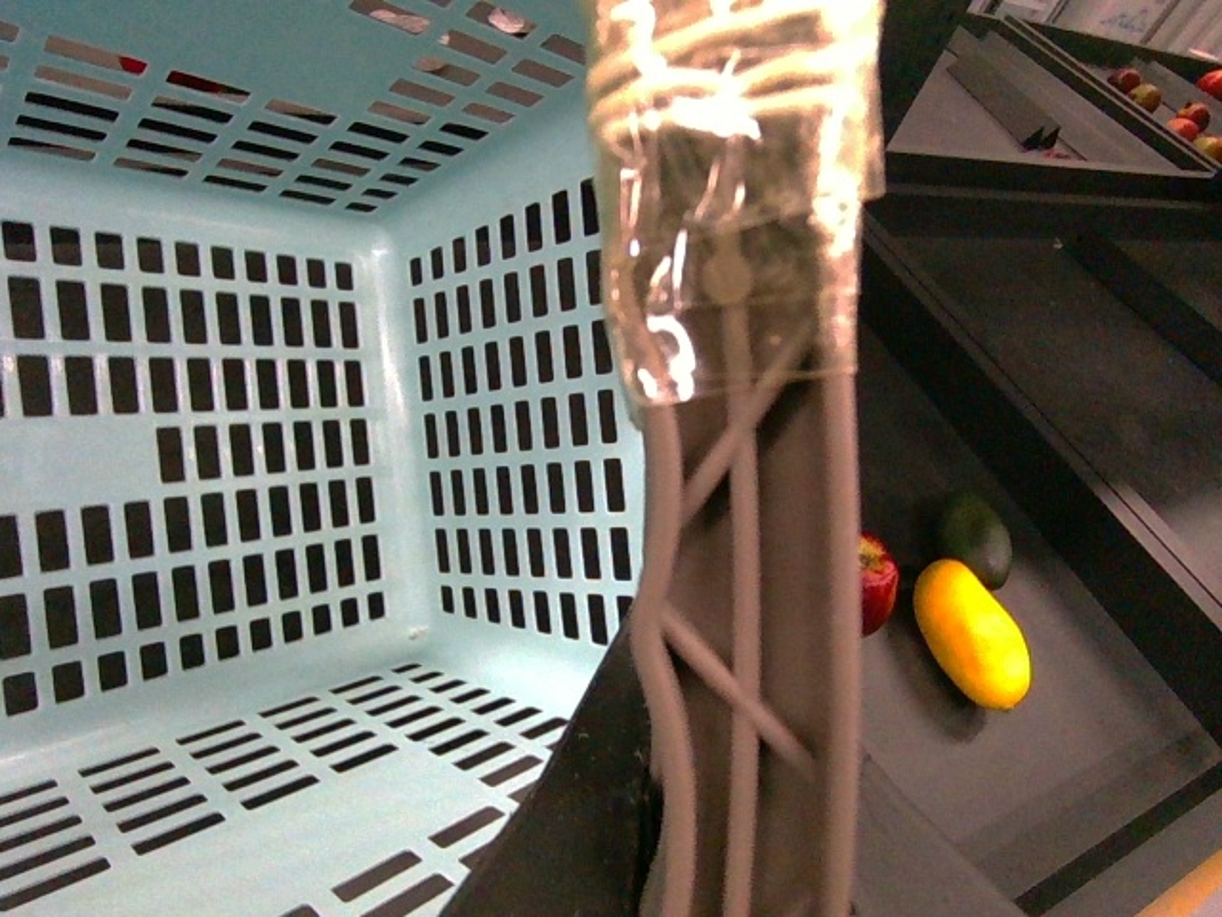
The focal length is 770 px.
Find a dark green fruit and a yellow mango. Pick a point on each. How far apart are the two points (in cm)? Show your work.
Dark green fruit: at (974, 535), depth: about 67.3 cm
Yellow mango: at (974, 639), depth: about 59.3 cm
Offset across the image: about 8.3 cm
Depth offset = 67.3 - 59.3 = 8.0 cm
Total distance = sqrt(offset across the image^2 + depth offset^2) = sqrt(8.3^2 + 8.0^2) = 11.5 cm
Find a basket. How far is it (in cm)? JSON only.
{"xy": [319, 444], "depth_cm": 32.0}
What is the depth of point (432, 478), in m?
0.338
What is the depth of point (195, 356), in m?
0.289
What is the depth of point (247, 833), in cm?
22.0
